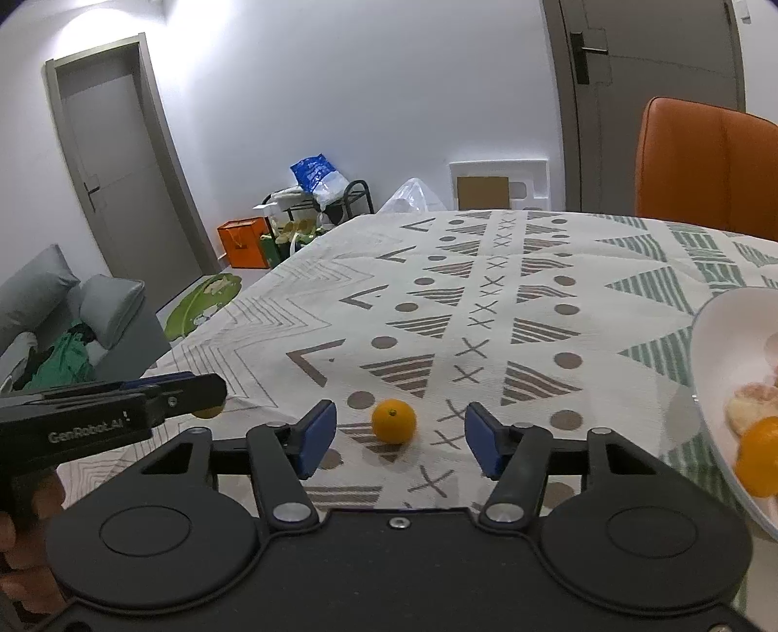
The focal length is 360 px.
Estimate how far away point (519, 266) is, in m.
0.319
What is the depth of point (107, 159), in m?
1.677
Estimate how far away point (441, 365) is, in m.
0.234
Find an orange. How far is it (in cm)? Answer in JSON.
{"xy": [394, 421], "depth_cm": 18.9}
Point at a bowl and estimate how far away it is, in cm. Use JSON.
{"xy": [705, 350], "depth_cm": 15.3}
